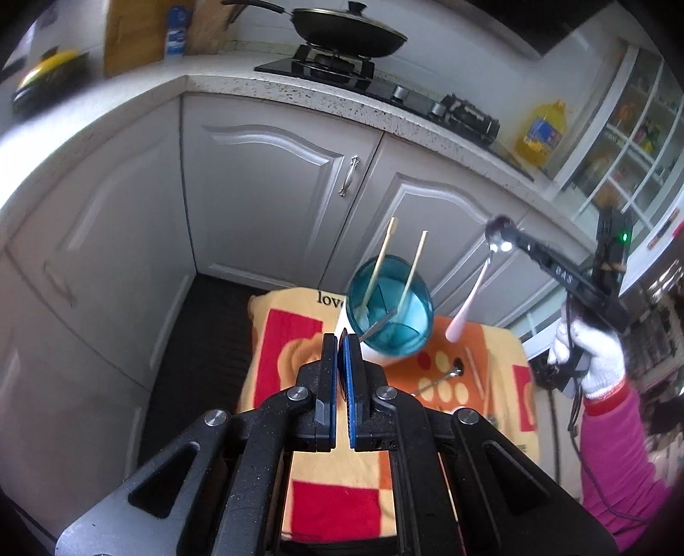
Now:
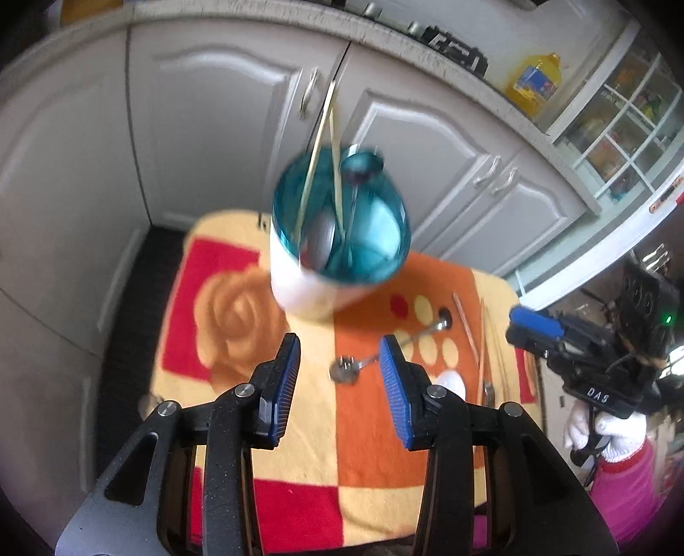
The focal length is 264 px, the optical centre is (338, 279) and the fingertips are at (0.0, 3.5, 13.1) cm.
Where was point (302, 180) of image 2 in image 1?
[368, 276]
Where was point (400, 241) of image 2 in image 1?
[427, 321]
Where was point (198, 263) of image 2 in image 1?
[275, 330]
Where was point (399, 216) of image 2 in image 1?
[426, 303]
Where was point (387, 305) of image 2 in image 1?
[415, 360]
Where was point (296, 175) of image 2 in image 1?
[364, 272]
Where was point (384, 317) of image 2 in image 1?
[413, 370]
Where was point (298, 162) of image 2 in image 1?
[367, 264]
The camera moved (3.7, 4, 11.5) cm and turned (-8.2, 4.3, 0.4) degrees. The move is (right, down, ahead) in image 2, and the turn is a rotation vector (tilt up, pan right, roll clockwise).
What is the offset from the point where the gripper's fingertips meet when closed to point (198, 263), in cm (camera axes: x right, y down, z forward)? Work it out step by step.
Match in image 1: (275, 330)
Lens distortion: too large to triangulate
Depth ≈ 26.9 cm
Right of the camera ≈ -15.9 cm
Down from the camera ≈ -1.8 cm
Offset = (right, down, depth) - fingertips = (-15.9, -1.8, 26.9) - (0.0, 3.5, 13.1) = (-15.9, -5.3, 13.8) cm
Between the fingers? no
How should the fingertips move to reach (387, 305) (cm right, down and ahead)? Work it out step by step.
Match in image 1: (415, 360)
Lens distortion: too large to triangulate
Depth ≈ 33.3 cm
Right of the camera ≈ 6.4 cm
Down from the camera ≈ 3.2 cm
Offset = (right, down, depth) - fingertips = (6.4, 3.2, 33.3) - (0.0, 3.5, 13.1) = (6.4, -0.3, 20.2) cm
Between the fingers? no
